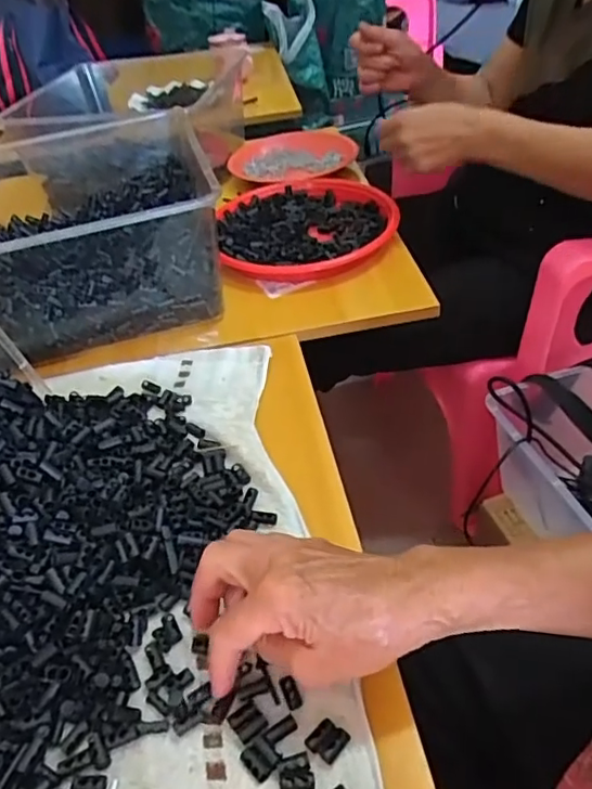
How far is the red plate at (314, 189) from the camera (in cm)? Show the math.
Edges: (220, 246), (399, 220)
Real size ≈ 23.1 cm
Apparent size = √((399 − 220)² + (246 − 220)²) = 181 px
Focal length ≈ 620 px
Depth = focal length × real size ÷ apparent size = 620 × 23.1 ÷ 181 = 79.1 cm
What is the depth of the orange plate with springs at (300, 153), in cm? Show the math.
Edges: (227, 167), (357, 145)
Real size ≈ 21.4 cm
Apparent size = √((357 − 227)² + (167 − 145)²) = 132 px
Depth = focal length × real size ÷ apparent size = 620 × 21.4 ÷ 132 = 100.5 cm
